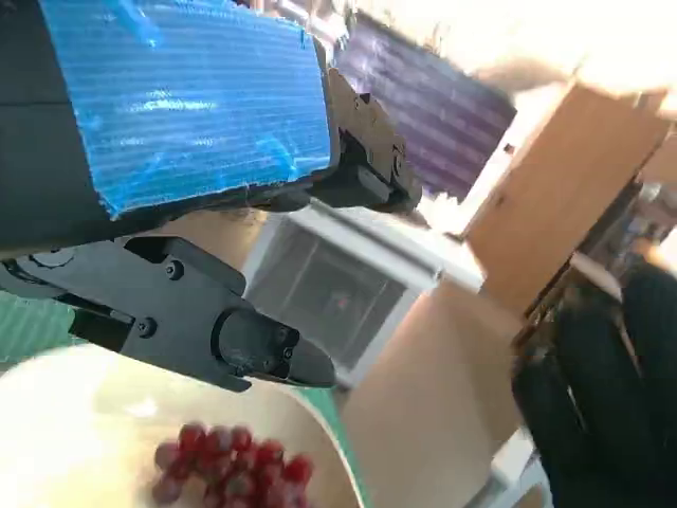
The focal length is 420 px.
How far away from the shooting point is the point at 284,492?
0.841 ft

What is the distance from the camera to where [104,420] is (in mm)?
274

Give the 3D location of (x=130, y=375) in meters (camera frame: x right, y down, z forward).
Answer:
(-0.142, 0.081, 0.283)

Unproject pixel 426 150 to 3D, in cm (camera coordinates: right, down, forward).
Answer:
(29.3, -34.5, 135.2)

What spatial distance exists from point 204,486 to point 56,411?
0.103m

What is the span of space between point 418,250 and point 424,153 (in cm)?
33.2

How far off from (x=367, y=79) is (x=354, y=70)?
0.047 metres

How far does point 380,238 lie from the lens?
128.0 centimetres

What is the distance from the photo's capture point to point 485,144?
4.383ft

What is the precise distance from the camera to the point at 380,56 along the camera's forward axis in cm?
122.4

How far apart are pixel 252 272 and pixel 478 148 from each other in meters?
0.831

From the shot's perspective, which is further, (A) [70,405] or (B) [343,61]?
(B) [343,61]

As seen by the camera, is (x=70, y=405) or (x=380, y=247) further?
(x=380, y=247)

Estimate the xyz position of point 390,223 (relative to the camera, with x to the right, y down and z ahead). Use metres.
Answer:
(0.166, -0.102, 1.287)

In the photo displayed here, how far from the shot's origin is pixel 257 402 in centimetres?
31.1

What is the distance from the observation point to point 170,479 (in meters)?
0.264

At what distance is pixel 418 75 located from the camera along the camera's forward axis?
4.077 ft

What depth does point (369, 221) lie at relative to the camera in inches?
49.56

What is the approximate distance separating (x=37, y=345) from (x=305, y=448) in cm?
22.7

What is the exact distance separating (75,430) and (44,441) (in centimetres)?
1.8

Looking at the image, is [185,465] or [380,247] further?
[380,247]
